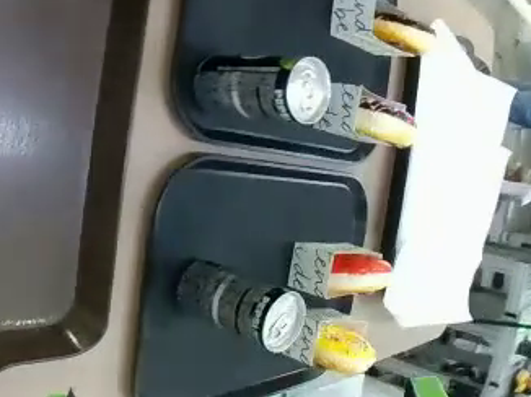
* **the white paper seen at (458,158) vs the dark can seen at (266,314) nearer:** dark can
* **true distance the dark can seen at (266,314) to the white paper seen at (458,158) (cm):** 51
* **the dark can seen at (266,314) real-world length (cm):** 12
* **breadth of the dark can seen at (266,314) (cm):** 4
